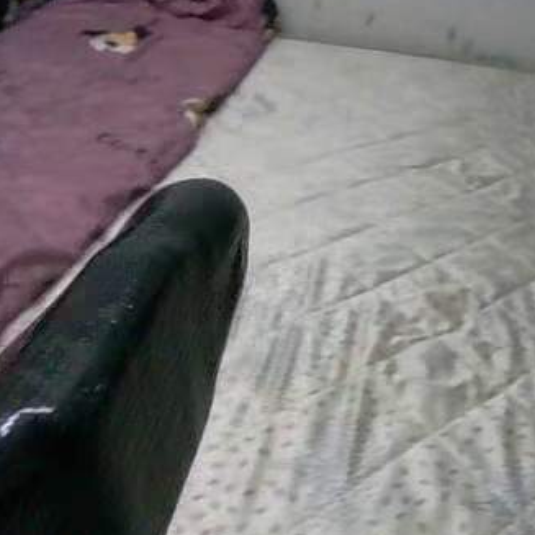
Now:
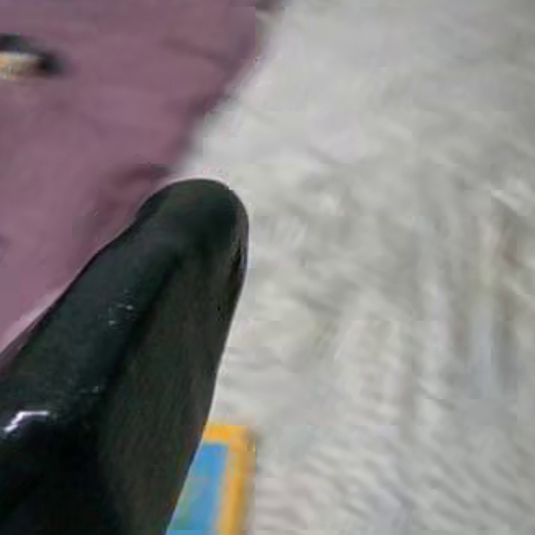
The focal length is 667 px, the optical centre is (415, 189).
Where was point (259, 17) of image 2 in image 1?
[195, 118]
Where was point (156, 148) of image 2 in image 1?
[64, 234]
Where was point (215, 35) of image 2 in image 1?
[147, 133]
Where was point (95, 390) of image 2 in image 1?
on the gripper
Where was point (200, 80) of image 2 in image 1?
[123, 174]
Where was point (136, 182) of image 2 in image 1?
[37, 265]
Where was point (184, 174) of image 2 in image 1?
hidden
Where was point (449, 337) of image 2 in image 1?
[316, 427]
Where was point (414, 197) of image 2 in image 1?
[310, 291]
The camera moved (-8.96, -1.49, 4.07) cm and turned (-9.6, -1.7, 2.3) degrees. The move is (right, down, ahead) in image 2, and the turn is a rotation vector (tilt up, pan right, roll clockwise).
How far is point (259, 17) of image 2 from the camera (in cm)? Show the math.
Match in image 1: (195, 118)
Lens distortion: small
With the camera's turn undone = (195, 118) rotated by (9.6, 1.7, -2.3) degrees = (205, 12)
Shift in x = 205 − 259 = -54 px
Pixels from centre = 205 − 415 = -210 px
Depth = (focal length × move right − pixels from centre × move ahead) ÷ shift = (667 × (-8.96) − (-210) × 4.07) ÷ (-54) = (-5976.32 − (-854.7)) ÷ (-54) = -5121.62 ÷ (-54) = 94.8 cm
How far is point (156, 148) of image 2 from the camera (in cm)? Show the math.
Match in image 1: (64, 234)
Lens distortion: small
With the camera's turn undone = (64, 234) rotated by (9.6, 1.7, -2.3) degrees = (88, 136)
Shift in x = 88 − 156 = -68 px
Pixels from centre = 88 − 415 = -327 px
Depth = (focal length × move right − pixels from centre × move ahead) ÷ shift = (667 × (-8.96) − (-327) × 4.07) ÷ (-68) = (-5976.32 − (-1330.89)) ÷ (-68) = -4645.43 ÷ (-68) = 68.3 cm
